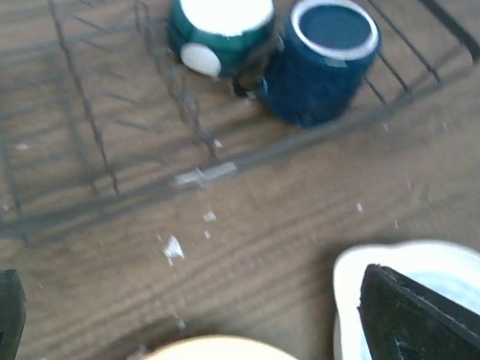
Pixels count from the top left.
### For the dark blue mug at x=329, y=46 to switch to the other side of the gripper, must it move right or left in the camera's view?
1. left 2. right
1

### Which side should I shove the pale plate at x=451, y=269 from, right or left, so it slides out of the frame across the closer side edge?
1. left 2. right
1

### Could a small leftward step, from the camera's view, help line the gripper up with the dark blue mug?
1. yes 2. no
2

